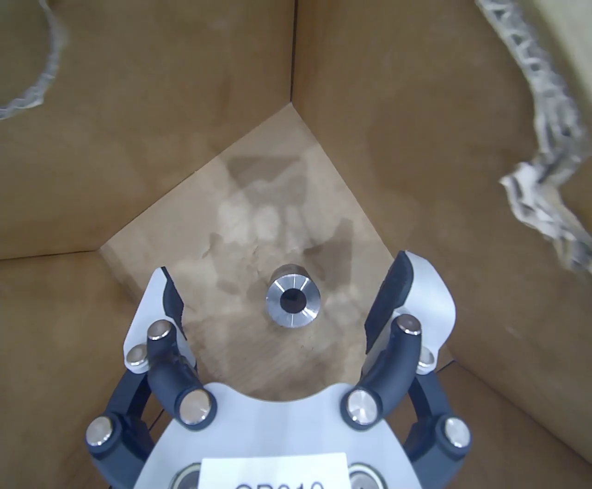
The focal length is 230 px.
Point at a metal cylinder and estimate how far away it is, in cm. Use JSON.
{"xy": [292, 299], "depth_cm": 16.1}
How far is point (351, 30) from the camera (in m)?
0.083
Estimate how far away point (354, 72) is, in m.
0.097
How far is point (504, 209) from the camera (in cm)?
7.3
